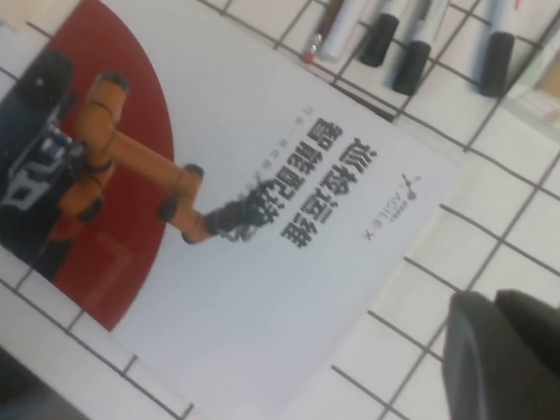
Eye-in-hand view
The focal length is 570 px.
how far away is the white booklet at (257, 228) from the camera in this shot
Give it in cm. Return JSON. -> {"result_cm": 37}
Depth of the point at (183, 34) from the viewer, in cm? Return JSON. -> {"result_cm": 40}
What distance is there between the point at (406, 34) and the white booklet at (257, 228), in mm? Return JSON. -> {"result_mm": 161}
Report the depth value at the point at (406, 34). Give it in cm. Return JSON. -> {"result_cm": 39}
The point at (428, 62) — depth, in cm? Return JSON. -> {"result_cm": 38}
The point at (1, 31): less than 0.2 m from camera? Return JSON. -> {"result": false}
